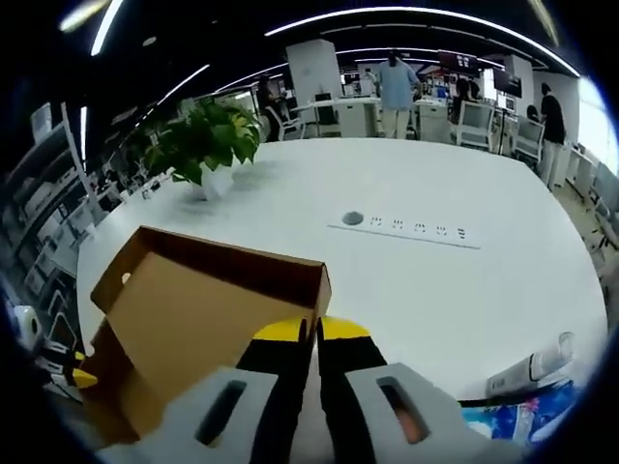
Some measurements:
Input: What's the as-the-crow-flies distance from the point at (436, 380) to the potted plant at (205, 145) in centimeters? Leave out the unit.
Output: 64.4
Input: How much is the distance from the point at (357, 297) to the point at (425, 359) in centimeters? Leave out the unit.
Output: 12.3
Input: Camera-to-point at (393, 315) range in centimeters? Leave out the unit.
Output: 22.2
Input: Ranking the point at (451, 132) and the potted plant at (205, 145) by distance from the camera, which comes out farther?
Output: point at (451, 132)
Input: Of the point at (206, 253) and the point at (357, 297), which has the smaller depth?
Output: point at (206, 253)
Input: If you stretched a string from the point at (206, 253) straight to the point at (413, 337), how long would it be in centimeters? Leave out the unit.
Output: 24.5
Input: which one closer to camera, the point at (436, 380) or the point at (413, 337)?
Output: point at (436, 380)
